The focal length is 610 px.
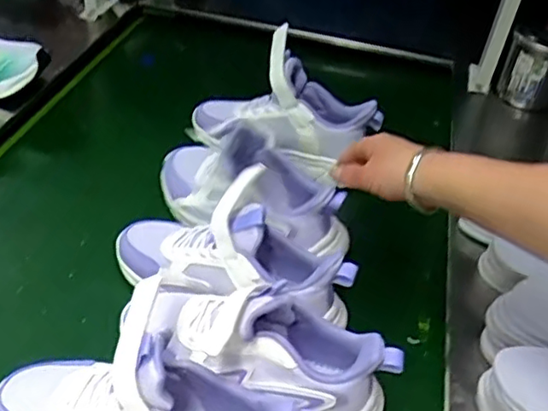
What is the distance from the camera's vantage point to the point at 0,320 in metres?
0.569

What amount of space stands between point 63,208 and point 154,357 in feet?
1.112

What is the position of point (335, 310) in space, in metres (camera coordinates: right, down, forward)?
(0.057, 0.097, 0.562)

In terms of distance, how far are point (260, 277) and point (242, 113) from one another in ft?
0.950

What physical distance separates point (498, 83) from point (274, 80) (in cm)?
41.8

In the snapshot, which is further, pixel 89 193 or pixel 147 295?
pixel 89 193

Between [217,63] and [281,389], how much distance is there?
0.702 m

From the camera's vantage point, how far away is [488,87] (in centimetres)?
94.3

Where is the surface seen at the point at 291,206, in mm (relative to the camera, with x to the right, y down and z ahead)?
(18, 1, 619)

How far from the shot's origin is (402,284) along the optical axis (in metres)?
0.647

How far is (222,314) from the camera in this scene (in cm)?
51.0

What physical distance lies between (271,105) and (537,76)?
420mm

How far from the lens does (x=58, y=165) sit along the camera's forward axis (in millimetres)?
739

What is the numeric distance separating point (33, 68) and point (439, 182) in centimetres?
55.1

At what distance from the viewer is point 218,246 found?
1.772 ft

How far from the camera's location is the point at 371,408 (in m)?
0.492

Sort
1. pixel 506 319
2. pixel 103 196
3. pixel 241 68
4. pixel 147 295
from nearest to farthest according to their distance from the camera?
pixel 147 295 → pixel 506 319 → pixel 103 196 → pixel 241 68

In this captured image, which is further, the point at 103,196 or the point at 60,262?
the point at 103,196

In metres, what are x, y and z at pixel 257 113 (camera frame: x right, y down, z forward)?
(-0.020, -0.111, 0.738)

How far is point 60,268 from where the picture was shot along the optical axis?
0.624m

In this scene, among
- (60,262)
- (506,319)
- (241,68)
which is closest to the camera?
(506,319)

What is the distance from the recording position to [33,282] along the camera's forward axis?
606mm

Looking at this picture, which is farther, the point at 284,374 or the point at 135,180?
the point at 135,180
